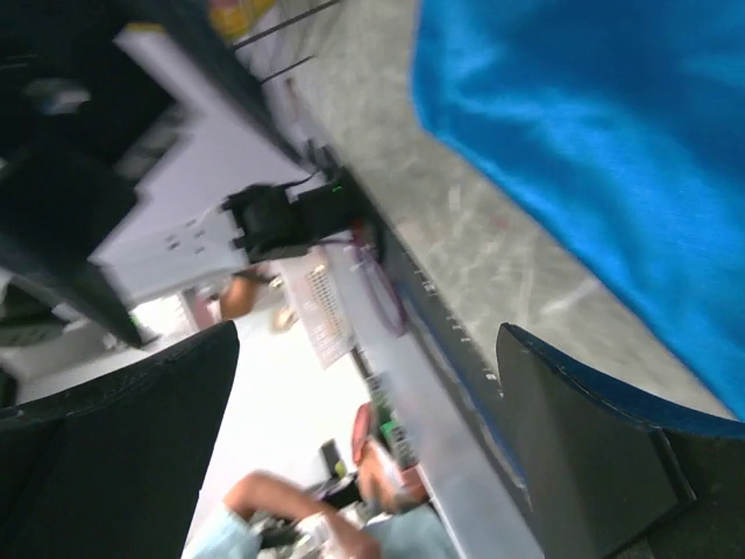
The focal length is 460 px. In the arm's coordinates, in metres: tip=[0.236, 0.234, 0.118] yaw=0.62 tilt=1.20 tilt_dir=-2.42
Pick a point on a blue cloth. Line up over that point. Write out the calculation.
Blue cloth: pixel (598, 107)
Going straight down, the gripper lands at: (614, 247)
Gap right in the picture ≈ -0.035 m
Gap up in the picture ≈ 0.036 m
Picture right, in the arm's axes = (cos(yaw), sin(yaw)) = (cos(0.62), sin(0.62)) = (0.814, 0.581)
Picture up, in the arm's axes = (-sin(yaw), cos(yaw)) = (-0.581, 0.814)
Move = gap right × picture right + gap up × picture up = -0.035 × (0.814, 0.581) + 0.036 × (-0.581, 0.814) = (-0.049, 0.009) m
Goal = tip + move = (0.236, 0.234) + (-0.049, 0.009) = (0.187, 0.243) m
Length of the move = √((-0.049)² + 0.009²) = 0.050 m
Lined up before moving (within 0.02 m)? 0.050 ≥ 0.02, so no
